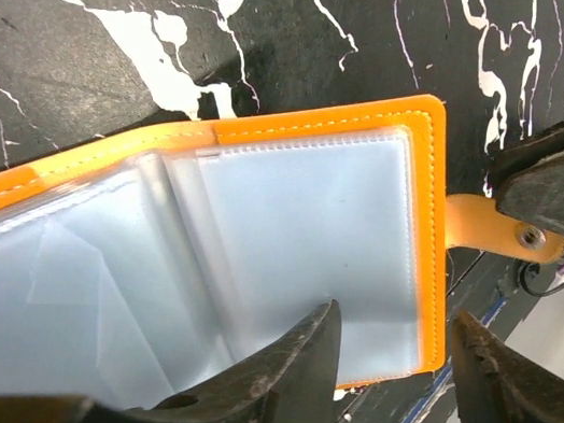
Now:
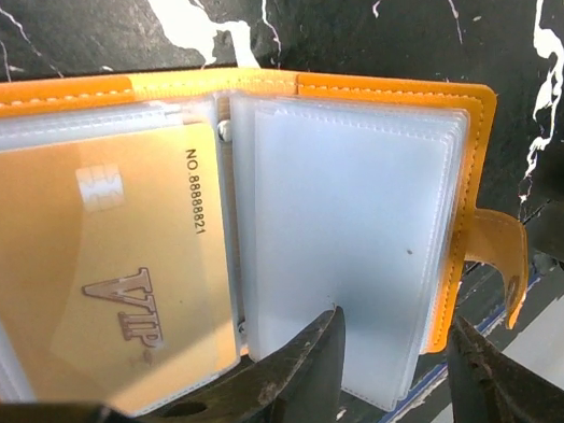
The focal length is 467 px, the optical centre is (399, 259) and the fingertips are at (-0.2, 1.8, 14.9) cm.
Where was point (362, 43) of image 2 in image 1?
[331, 95]
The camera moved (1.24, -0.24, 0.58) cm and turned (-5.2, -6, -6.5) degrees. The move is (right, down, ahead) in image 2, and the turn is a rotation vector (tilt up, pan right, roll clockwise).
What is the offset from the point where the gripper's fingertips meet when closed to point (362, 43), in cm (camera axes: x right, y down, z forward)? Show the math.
In image 1: (331, 95)
Lens distortion: small
Without the rotation = (331, 95) rotated by (5.2, 6, 6.5) degrees = (401, 43)
Disparity in x = 401 - 362 = 39 px
Pixels from centre = 401 - 399 = 2 px
Depth = (focal length * move right - pixels from centre * move ahead) / disparity = (467 * 1.24 - 2 * 0.58) / 39 = (579.08 - 1.16) / 39 = 577.92 / 39 = 14.8 cm
Right of the camera = (x - centre x) * depth / focal length = (362 - 399) * 14.8 / 467 = -1.2 cm
Down from the camera = (y - centre y) * depth / focal length = (43 - 259) * 14.8 / 467 = -6.8 cm
Offset = (right, down, depth) - fingertips = (-1.2, -6.8, 14.8) - (-0.2, 1.8, 14.9) = (-1.0, -8.6, -0.1) cm
If I closed now, would that point be between the fingertips? no
